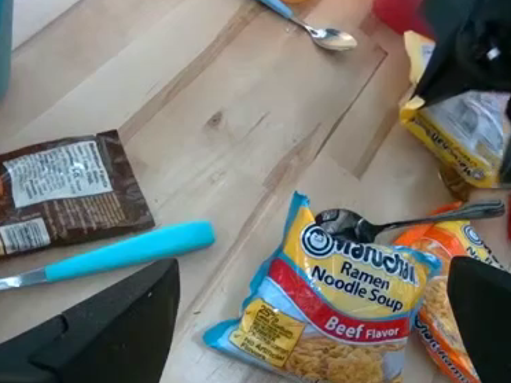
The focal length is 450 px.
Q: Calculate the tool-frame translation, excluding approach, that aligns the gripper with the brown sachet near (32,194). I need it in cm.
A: left 16 / down 4
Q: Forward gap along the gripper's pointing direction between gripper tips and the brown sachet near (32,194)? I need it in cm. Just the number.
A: 16
